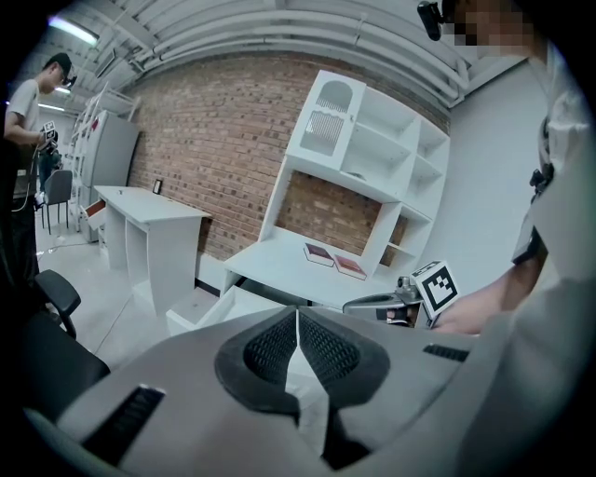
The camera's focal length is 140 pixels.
Work out how far the spot at (271,223) is from the spot at (209,317). Give it in inches.
26.2 inches

Depth order question: does the spot at (384,297) come after the spot at (290,227) going away from the camera? Write 1 for yes and 0 for no.
0

Does the spot at (340,337) appear deeper in the image than the spot at (214,274)? Write 1 for yes and 0 for no.
0

How much further from the camera does the spot at (271,223) appear to be than the spot at (209,317) in inches?
22.3 inches

Say how far the spot at (340,337) is from the spot at (384,297). Give it in inches.
9.2 inches

The spot at (348,148) is less than 70 inches from camera, true? Write 1 for yes and 0 for no.
1

Kindly provide the distance between the spot at (290,227) and the spot at (348,148). Give it in inches.
28.5 inches

